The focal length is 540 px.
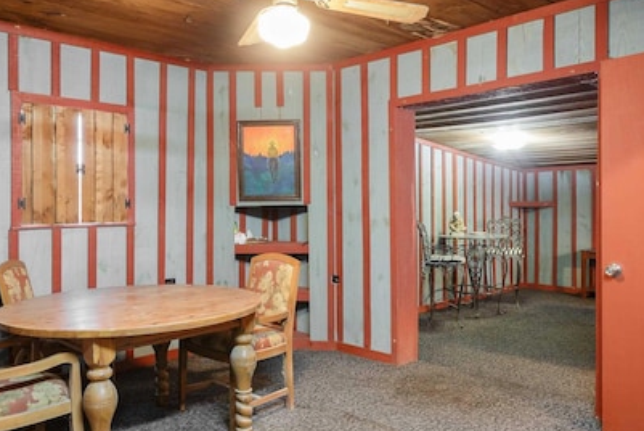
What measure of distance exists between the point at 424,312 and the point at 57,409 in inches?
232

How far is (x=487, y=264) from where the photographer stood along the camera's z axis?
30.1 feet

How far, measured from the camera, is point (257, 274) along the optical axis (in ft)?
12.4

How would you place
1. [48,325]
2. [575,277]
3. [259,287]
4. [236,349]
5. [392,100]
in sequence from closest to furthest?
[48,325]
[236,349]
[259,287]
[392,100]
[575,277]

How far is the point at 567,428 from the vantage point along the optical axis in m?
3.31

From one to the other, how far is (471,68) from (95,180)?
300 cm

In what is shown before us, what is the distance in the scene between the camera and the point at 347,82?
4956 mm

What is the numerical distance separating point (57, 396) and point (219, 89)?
3386mm

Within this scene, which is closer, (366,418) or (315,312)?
(366,418)

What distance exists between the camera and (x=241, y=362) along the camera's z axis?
2.95 m

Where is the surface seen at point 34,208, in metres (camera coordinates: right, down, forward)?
(-2.13, -0.05, 3.79)

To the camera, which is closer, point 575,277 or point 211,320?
point 211,320

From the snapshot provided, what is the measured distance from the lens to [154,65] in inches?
179

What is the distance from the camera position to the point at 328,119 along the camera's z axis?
5042mm

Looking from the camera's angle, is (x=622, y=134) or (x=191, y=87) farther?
(x=191, y=87)

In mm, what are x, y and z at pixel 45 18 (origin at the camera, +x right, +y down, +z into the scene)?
(-1929, -1373, 3611)

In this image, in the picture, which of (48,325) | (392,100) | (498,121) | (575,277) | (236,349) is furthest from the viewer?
(575,277)

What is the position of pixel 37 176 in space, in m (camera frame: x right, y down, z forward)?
(-2.12, -0.29, 3.82)

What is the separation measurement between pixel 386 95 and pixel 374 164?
1.94 ft

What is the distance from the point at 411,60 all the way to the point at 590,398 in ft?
9.24

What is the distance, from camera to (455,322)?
6736 mm

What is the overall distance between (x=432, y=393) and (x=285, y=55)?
3.02 m

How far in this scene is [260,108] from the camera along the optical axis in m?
5.04
